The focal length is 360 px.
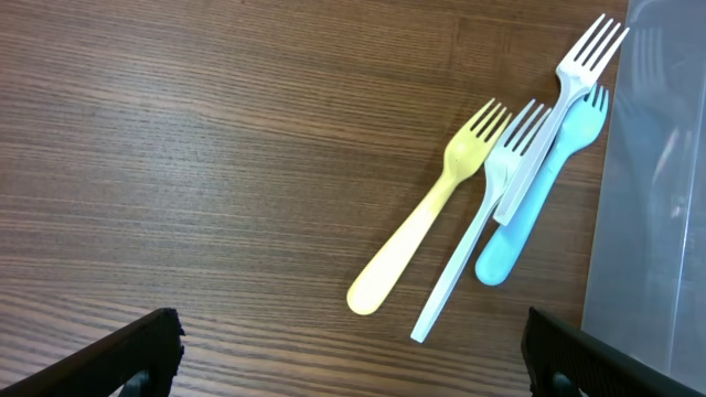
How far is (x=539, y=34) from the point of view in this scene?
0.804 feet

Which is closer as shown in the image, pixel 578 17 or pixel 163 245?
pixel 163 245

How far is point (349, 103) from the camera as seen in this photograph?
234 mm

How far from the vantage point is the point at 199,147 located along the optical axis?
226 millimetres

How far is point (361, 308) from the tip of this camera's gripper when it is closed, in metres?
0.132

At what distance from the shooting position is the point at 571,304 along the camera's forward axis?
9.29 inches

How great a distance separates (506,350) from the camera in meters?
0.232

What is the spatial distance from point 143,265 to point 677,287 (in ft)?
1.153

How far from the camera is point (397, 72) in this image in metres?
0.237

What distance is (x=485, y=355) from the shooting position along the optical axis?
231 millimetres

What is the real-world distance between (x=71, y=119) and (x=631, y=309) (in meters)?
0.385

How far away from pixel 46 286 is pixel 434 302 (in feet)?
0.784

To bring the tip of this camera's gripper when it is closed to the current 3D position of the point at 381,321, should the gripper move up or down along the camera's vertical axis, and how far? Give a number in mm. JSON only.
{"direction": "down", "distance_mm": 44}

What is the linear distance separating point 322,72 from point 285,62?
0.082ft

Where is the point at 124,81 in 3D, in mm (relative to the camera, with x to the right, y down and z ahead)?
(-146, -75, 225)

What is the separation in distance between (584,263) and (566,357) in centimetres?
19.6

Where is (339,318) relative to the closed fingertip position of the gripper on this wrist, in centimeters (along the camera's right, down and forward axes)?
(-0.8, 4.1, 13.1)

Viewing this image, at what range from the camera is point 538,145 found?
8.32 inches

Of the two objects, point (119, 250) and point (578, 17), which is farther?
point (578, 17)

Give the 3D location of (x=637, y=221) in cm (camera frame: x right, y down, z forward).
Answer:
(19.3, 1.5, 24.2)

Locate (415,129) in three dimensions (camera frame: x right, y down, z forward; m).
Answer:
(0.040, -0.046, 0.236)

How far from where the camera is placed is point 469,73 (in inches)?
9.46

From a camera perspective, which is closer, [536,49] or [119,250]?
[119,250]

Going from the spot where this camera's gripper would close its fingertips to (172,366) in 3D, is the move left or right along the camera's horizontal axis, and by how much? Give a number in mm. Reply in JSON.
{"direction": "left", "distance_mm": 46}

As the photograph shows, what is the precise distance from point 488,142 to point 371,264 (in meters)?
0.110
